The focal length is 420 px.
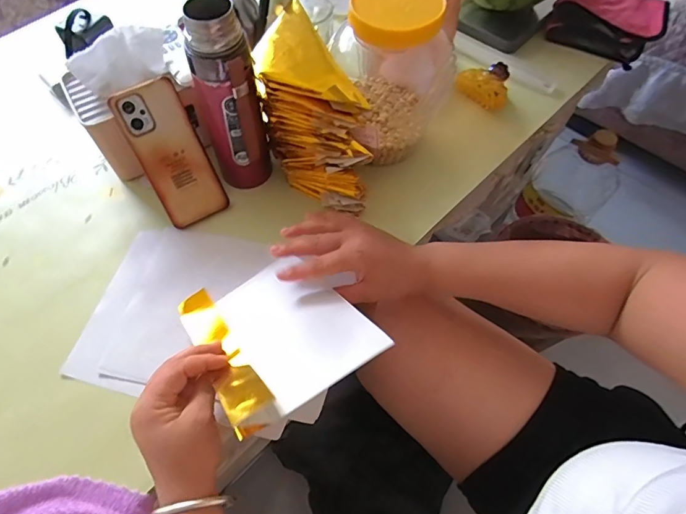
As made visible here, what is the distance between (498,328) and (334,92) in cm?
31.8

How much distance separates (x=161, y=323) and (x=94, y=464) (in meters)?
0.149

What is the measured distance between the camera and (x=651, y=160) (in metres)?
1.190

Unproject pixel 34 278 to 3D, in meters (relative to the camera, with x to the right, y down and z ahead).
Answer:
(-0.368, 0.026, 0.481)

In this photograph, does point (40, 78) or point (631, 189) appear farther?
point (631, 189)

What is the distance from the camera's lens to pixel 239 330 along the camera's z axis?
41.2cm

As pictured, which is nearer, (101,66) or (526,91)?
(101,66)

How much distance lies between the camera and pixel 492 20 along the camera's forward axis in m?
0.720

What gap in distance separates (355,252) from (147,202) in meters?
0.300

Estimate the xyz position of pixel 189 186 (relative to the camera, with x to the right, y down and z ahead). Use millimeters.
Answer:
(-189, -86, 509)

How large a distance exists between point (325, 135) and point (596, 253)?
29.1 cm

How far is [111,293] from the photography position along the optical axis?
472 mm

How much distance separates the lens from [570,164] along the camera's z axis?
931 mm

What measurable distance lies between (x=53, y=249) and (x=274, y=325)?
314 millimetres

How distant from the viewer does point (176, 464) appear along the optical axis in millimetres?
318

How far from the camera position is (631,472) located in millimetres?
306

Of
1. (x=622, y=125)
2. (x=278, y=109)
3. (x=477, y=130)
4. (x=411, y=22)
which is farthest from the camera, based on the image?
(x=622, y=125)

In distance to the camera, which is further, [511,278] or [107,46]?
[107,46]

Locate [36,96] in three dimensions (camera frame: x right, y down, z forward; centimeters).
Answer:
(-46.9, -24.6, 62.6)

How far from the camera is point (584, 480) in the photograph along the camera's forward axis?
320 millimetres

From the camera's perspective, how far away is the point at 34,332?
0.445m

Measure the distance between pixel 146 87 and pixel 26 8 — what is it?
2.899ft

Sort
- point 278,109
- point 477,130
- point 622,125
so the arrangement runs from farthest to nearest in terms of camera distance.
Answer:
point 622,125 → point 477,130 → point 278,109
